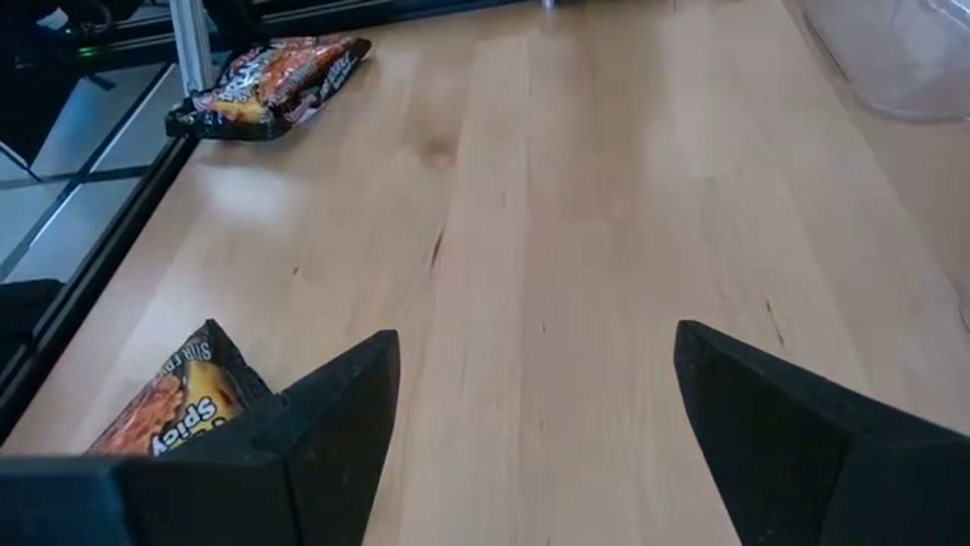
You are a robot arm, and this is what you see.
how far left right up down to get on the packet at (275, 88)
6.5 in left / 2.2 in up
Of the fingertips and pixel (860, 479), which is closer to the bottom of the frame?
pixel (860, 479)
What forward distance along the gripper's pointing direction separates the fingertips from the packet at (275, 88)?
about 11.4 in
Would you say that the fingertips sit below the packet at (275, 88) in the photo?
yes
